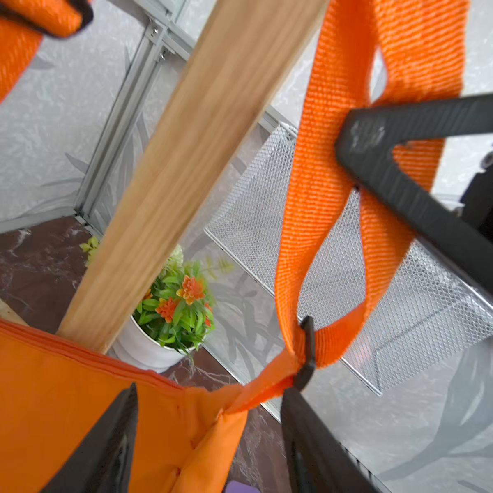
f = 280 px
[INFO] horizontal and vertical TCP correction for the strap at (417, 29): 0.059 m to the right / 0.104 m up
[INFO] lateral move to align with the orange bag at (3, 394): 0.169 m to the left
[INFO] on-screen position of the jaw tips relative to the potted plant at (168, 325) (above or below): below
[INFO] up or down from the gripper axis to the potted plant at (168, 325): down
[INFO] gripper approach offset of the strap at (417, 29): 0.032 m
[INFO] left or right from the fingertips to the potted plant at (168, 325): left
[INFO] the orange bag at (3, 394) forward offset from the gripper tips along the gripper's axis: 0.089 m
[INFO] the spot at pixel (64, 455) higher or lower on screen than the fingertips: lower
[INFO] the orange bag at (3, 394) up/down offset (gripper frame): 0.118 m down
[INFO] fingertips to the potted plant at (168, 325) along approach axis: 0.192 m
